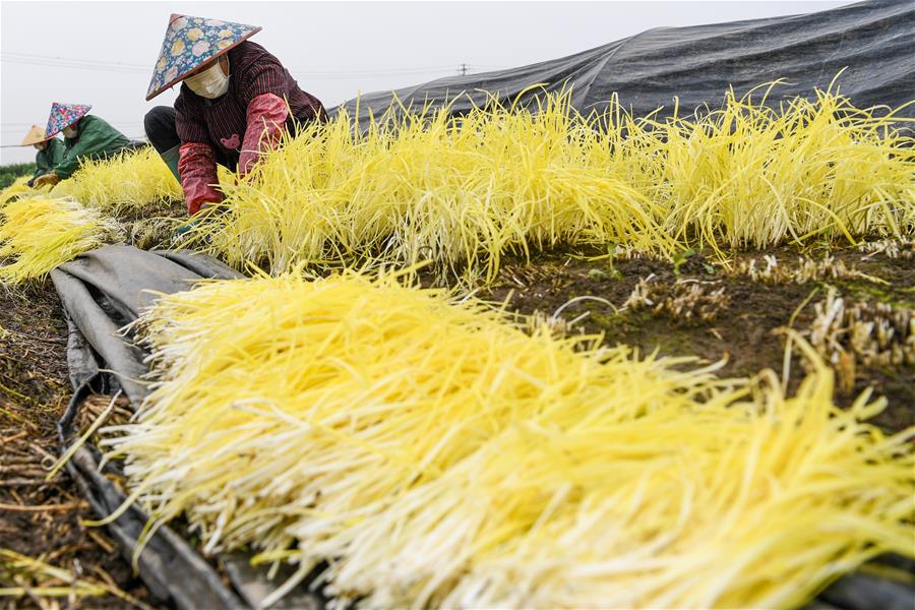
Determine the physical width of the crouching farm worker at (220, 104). 0.62 m.
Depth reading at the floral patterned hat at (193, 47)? 2.18 m.
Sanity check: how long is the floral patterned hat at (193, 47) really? 0.41 m.
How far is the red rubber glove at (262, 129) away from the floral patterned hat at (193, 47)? 0.33 m.
